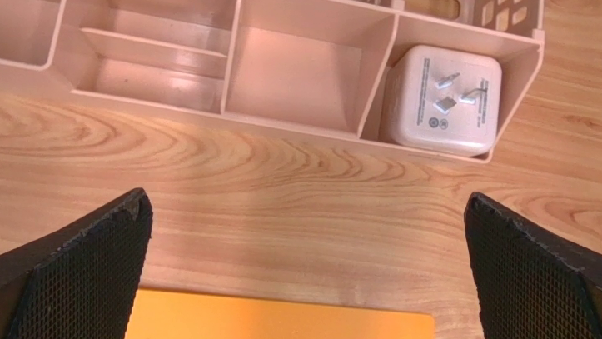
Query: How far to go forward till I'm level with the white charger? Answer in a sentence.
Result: Counting only the direction the gripper points, the white charger is ahead of the jaw tips by 135 millimetres.
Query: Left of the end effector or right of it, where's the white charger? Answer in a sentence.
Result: To bring the tool in line with the white charger, nudge it right.
